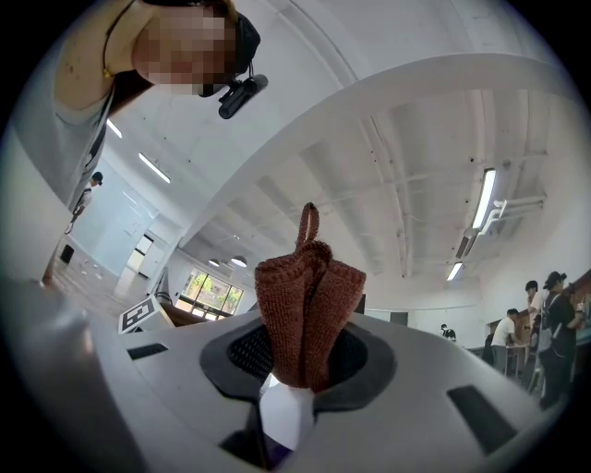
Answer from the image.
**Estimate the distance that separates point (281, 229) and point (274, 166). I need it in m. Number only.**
3.59

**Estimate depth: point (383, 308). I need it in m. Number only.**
4.88

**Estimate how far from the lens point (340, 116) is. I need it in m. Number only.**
0.71

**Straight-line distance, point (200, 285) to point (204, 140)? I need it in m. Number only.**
7.56

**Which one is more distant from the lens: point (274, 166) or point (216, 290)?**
point (216, 290)

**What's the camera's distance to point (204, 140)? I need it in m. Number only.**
2.66

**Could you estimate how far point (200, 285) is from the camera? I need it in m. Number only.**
6.98

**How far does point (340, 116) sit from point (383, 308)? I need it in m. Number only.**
6.39

